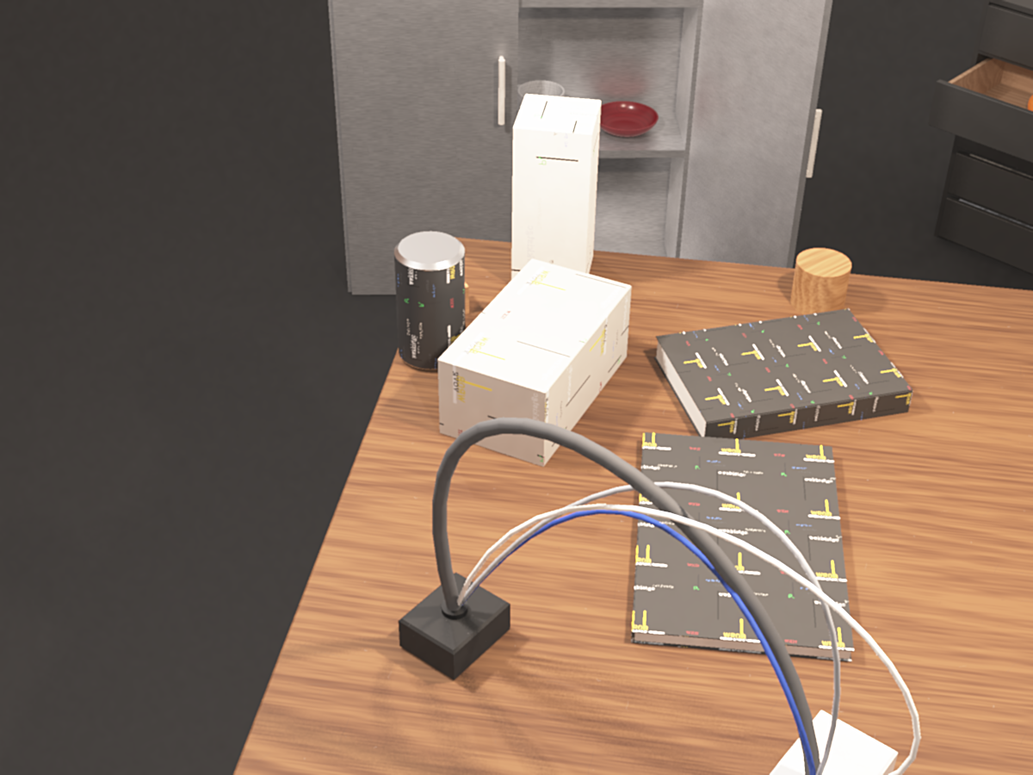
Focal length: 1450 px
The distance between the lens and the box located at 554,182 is 1.44 m.
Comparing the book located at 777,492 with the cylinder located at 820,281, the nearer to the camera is the book.
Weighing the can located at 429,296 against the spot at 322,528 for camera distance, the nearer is the can located at 429,296.
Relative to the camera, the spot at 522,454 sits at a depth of 1.29 m.
